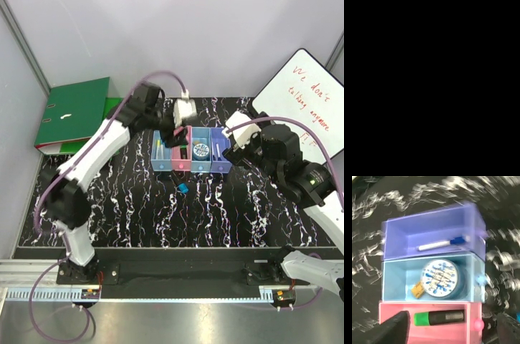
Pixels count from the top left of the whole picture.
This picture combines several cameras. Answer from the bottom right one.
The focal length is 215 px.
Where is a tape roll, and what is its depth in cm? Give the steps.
Location: (439, 279)
Endpoints: (421, 279), (464, 279)
Size in pixels = 464 - 421 = 43 px
Physical size ~ 7.0 cm
Distance from the camera = focal length * physical size / size in pixels = 215 * 7.0 / 43 = 35.0 cm
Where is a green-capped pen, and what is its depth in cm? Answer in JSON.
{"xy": [430, 318], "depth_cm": 39.5}
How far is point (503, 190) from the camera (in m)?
0.385
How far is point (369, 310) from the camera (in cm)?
47.7
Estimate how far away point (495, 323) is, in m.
0.374
